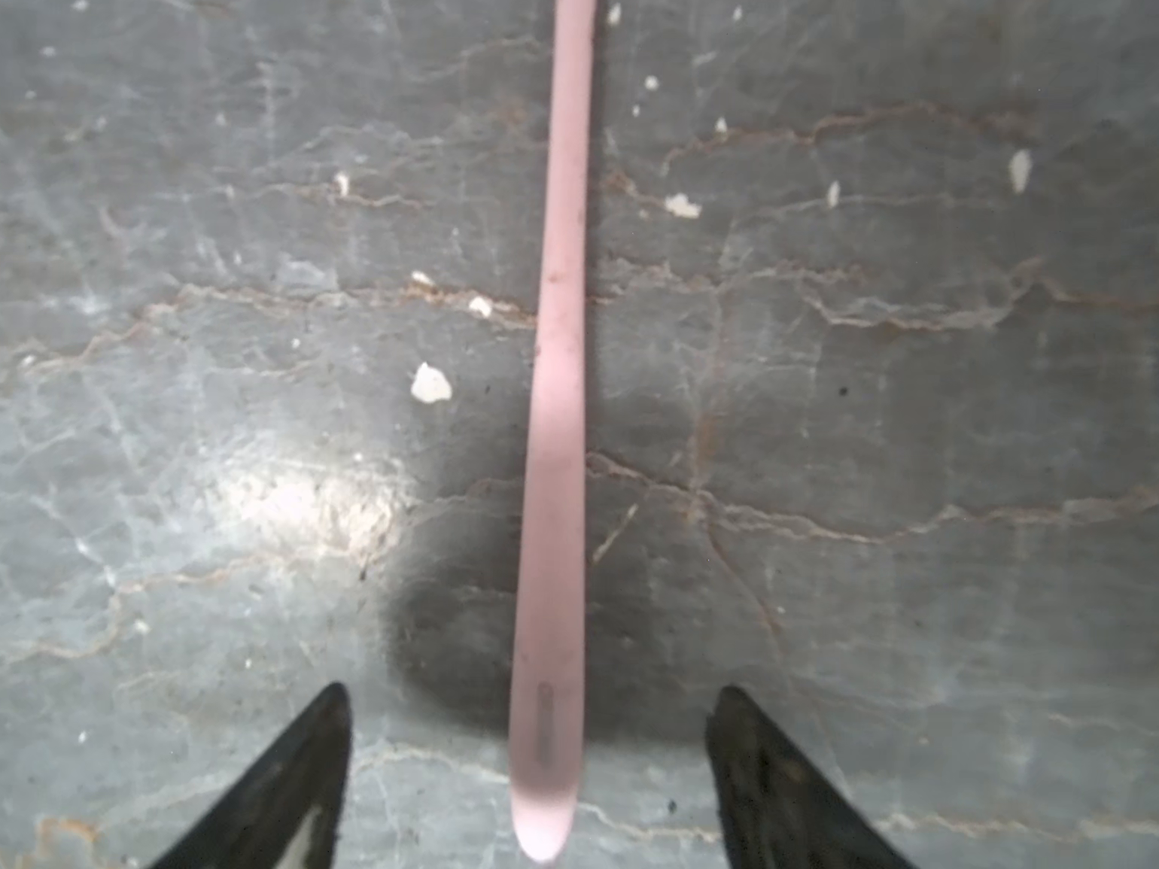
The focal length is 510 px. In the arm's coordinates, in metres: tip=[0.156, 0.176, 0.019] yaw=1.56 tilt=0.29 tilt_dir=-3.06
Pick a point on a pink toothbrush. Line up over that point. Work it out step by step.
Pink toothbrush: pixel (549, 563)
Going straight down, the gripper lands at: (545, 662)
Gap right in the picture ~ 0.001 m
Gap up in the picture ~ 0.023 m
Picture right, in the arm's axes = (cos(yaw), sin(yaw)) = (cos(1.56), sin(1.56)) = (0.011, 1.000)
Picture up, in the arm's axes = (-sin(yaw), cos(yaw)) = (-1.000, 0.011)
Move = gap right * picture right + gap up * picture up = 0.001 * (0.011, 1.000) + 0.023 * (-1.000, 0.011) = (-0.023, 0.001) m
Target = tip + move = (0.156, 0.176) + (-0.023, 0.001) = (0.133, 0.177) m
Length of the move = sqrt((-0.023)**2 + 0.001**2) = 0.023 m
Lined up before moving (within 0.02 m)? 0.023 >= 0.02, so no
